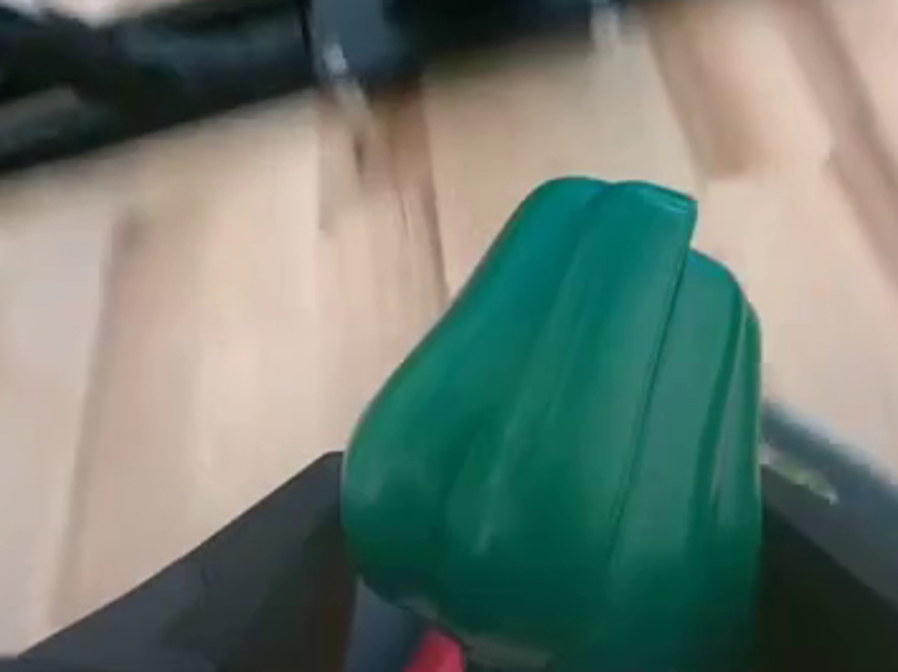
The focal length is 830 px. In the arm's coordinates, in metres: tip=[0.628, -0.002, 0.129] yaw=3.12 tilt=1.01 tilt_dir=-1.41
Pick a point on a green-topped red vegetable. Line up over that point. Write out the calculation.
Green-topped red vegetable: pixel (559, 465)
Spot straight below the gripper: (537, 478)
Offset right in the image ≈ 0.008 m
Offset up in the image ≈ -0.015 m
Image right, in the arm's axes = (cos(yaw), sin(yaw)) = (cos(3.12), sin(3.12)) = (-1.000, 0.022)
Image up, in the arm's axes = (-sin(yaw), cos(yaw)) = (-0.022, -1.000)
Move = offset right × image right + offset up × image up = 0.008 × (-1.000, 0.022) + (-0.015) × (-0.022, -1.000) = (-0.008, 0.015) m
Target = tip + move = (0.628, -0.002) + (-0.008, 0.015) = (0.620, 0.013) m
Length of the move = √((-0.008)² + 0.015²) = 0.017 m
Lined up already (within 0.02 m)? 0.017 < 0.02, so yes
